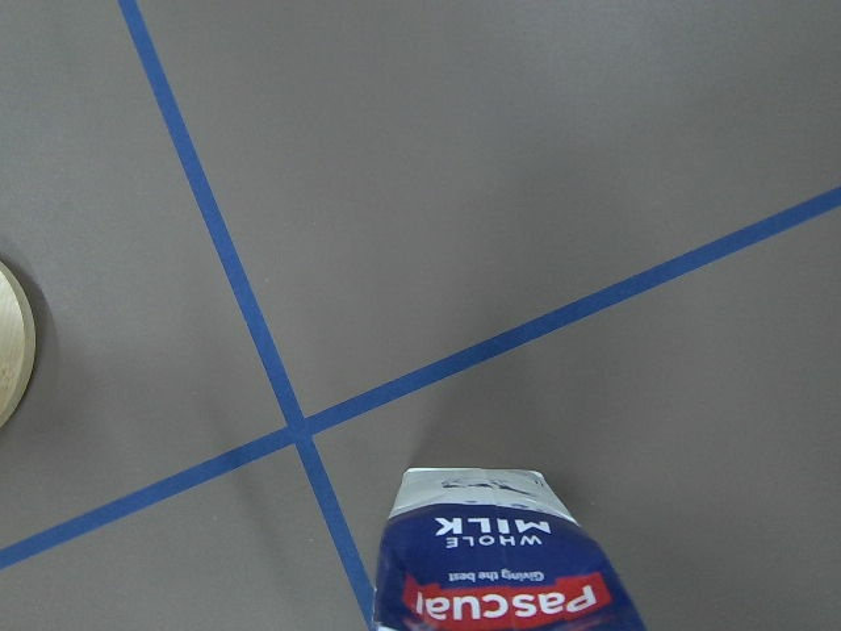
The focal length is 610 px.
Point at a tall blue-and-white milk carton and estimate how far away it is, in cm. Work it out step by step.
Pixel: (507, 564)
Opposite edges: (380, 549), (601, 549)
Size in pixels = 601 - 380 = 221 px
Real size ≈ 7.1 cm
Depth = focal length * real size / size in pixels = 610 * 7.1 / 221 = 19.6 cm
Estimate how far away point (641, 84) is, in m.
0.341
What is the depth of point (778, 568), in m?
0.317
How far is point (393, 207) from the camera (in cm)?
34.1
